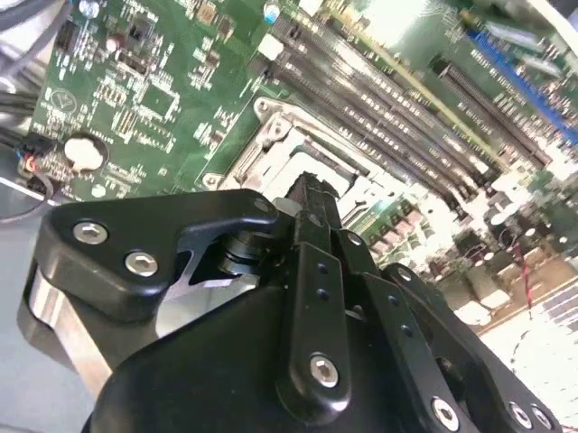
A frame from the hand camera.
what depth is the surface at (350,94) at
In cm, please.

18.0 centimeters

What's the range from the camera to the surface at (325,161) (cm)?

20.0 centimeters

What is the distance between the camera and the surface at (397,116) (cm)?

18.8 centimeters

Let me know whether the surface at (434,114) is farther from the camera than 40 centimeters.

nope

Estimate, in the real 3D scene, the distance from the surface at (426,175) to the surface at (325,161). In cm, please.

6.2 centimeters

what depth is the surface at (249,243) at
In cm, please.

10.6 centimeters

